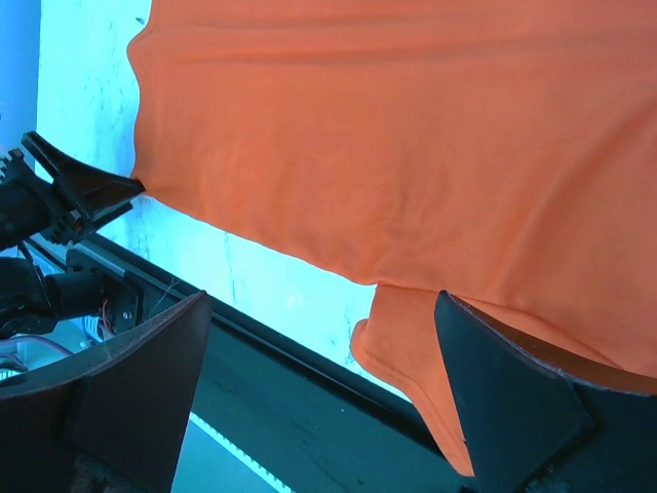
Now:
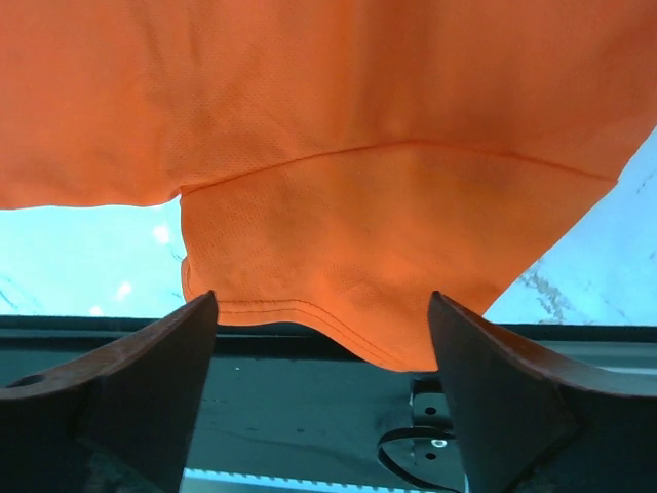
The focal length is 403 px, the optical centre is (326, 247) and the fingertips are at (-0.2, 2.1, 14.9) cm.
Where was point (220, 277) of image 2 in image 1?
[378, 340]
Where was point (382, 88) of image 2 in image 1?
[520, 277]
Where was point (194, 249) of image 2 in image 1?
[373, 316]
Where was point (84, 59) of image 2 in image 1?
[363, 198]
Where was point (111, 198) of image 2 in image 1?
[337, 270]
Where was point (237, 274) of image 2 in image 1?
[388, 343]
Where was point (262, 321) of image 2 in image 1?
[386, 381]
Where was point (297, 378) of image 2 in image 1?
[378, 439]
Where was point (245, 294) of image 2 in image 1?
[386, 358]
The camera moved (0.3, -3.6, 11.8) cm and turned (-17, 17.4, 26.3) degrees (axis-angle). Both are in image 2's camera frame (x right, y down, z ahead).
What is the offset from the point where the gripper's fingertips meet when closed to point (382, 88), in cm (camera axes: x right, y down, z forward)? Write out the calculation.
In image 1: (520, 277)
Lens distortion: small, but the point shifts too little to triangulate reliably
Depth ≈ 15.5 cm
Right of the camera = (x − centre x) × depth ÷ focal length = (382 − 326) × 15.5 ÷ 403 = 2.2 cm
Down from the camera = (y − centre y) × depth ÷ focal length = (88 − 247) × 15.5 ÷ 403 = -6.1 cm
Offset = (right, down, depth) − fingertips = (2.2, -6.1, 15.5) − (-0.2, 2.1, 14.9) = (2.4, -8.2, 0.6) cm
If I closed now, would that point be between the fingertips? no
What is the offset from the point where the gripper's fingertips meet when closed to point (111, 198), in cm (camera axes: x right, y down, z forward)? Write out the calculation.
In image 1: (337, 270)
Lens distortion: small
Without the rotation = (337, 270) rotated by (17, -17.4, -26.3) degrees = (195, 172)
Parallax in x = 195 − 111 = 84 px
Pixels from centre = 195 − 326 = -131 px
Depth = (focal length × move right − pixels from centre × move ahead) ÷ parallax = (403 × 0.3 − (-131) × 11.8) ÷ 84 = (120.9 − (-1545.8)) ÷ 84 = 1666.7 ÷ 84 = 19.8 cm
Right of the camera ≈ -10.7 cm
Down from the camera ≈ -2.4 cm
Offset = (right, down, depth) − fingertips = (-10.7, -2.4, 19.8) − (-0.2, 2.1, 14.9) = (-10.5, -4.5, 4.9) cm
If I closed now, would that point be between the fingertips? no
